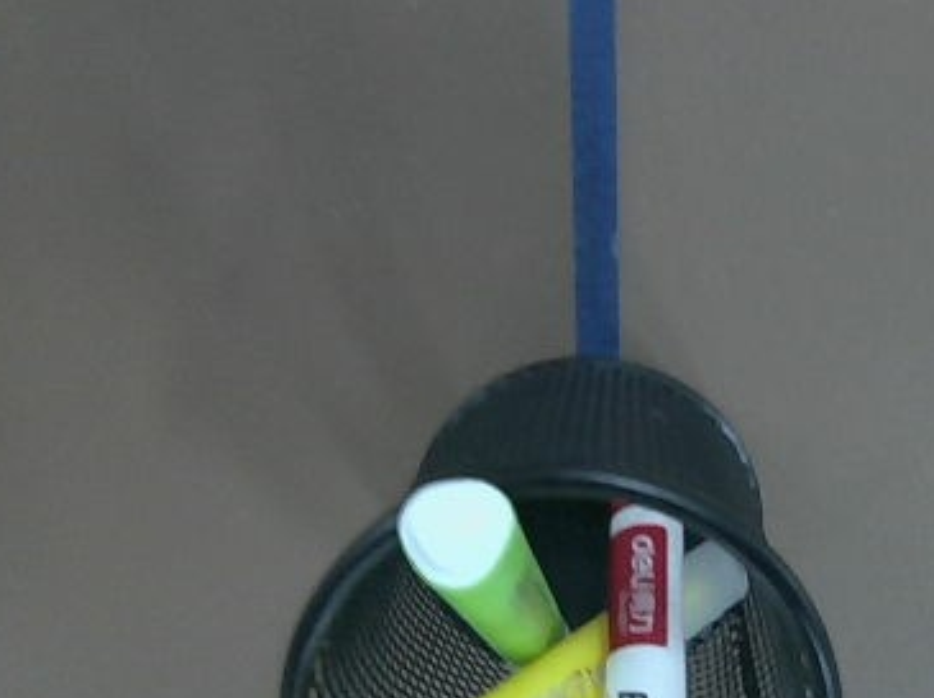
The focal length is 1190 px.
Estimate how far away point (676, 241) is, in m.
0.26
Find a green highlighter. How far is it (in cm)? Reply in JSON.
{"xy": [464, 543], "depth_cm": 15.6}
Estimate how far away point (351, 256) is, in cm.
26.4
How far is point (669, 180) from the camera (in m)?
0.26
